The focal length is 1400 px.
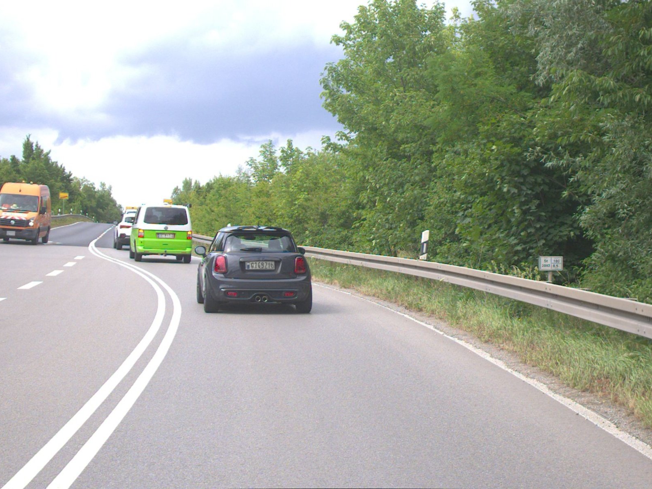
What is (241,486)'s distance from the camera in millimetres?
7872

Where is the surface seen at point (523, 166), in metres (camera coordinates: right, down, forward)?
(3.75, -1.47, 26.55)

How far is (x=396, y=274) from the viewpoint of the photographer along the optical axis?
31665mm

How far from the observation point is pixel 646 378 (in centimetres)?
1151

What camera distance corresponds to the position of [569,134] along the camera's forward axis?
2616 centimetres

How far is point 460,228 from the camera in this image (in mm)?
31338

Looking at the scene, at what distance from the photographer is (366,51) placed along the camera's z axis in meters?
41.2

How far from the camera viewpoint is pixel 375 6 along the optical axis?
41807mm

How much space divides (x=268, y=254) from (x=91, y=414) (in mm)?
11164

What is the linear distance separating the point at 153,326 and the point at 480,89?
10.7 metres

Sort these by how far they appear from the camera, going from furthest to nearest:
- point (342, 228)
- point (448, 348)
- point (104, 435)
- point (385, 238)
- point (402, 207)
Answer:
point (342, 228) > point (402, 207) > point (385, 238) > point (448, 348) > point (104, 435)

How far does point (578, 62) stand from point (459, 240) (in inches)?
283

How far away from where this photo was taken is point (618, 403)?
36.8 ft

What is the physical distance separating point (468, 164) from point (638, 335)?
1779 centimetres

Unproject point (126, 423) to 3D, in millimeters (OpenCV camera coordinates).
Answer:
(-1472, 1310, 10303)

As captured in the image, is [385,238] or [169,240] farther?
[169,240]

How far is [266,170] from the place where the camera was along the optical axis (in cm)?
6264

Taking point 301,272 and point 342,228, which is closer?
point 301,272

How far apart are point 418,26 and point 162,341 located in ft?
68.0

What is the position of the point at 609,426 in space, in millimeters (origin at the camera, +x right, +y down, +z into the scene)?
(2077, 1323, 10230)

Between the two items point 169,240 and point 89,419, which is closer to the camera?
point 89,419

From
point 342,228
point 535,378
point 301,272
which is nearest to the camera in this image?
point 535,378

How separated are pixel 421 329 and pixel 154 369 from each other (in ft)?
20.2
